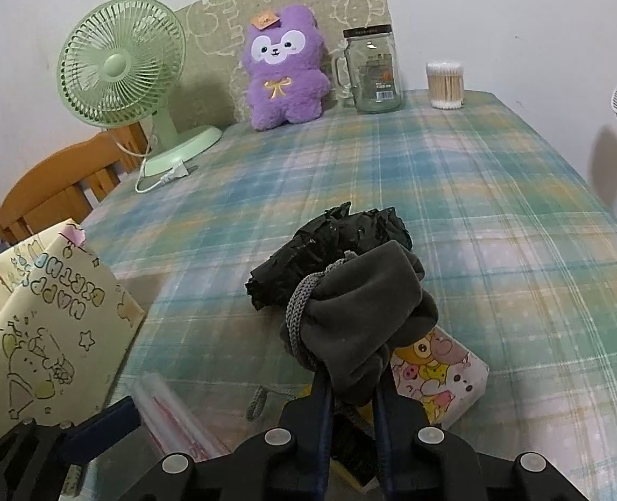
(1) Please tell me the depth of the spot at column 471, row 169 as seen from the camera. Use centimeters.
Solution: 28.3 centimeters.
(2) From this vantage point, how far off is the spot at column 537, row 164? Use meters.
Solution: 0.269 meters.
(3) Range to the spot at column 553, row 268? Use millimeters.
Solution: 168 millimeters.
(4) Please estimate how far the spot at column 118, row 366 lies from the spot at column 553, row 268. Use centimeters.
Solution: 30.3 centimeters.
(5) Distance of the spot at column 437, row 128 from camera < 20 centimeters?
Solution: No.
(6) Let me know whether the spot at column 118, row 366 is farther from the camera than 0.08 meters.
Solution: Yes.
